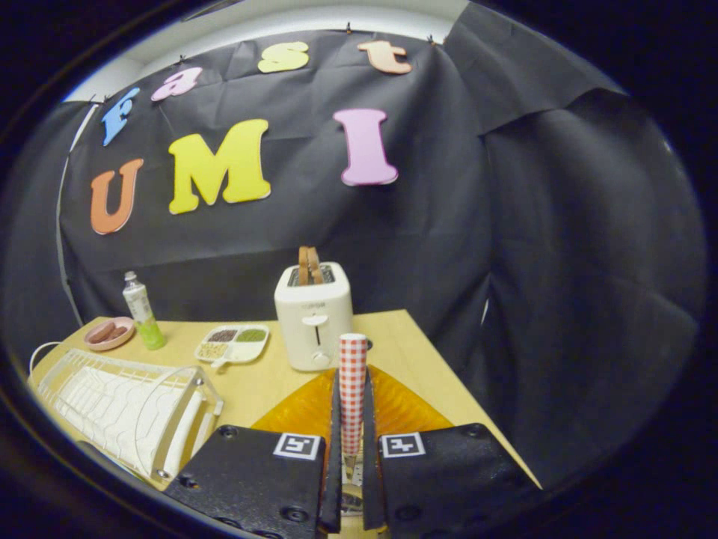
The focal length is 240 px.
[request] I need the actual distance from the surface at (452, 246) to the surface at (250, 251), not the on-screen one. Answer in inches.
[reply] 23.2
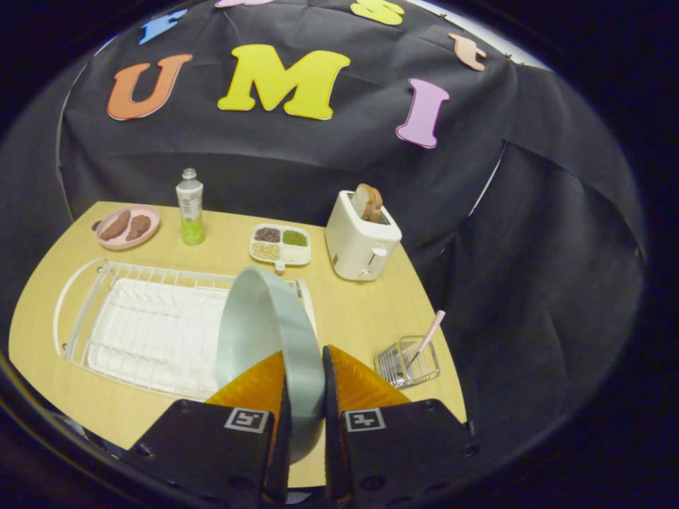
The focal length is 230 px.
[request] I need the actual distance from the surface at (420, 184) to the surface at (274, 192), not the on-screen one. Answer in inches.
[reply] 20.6
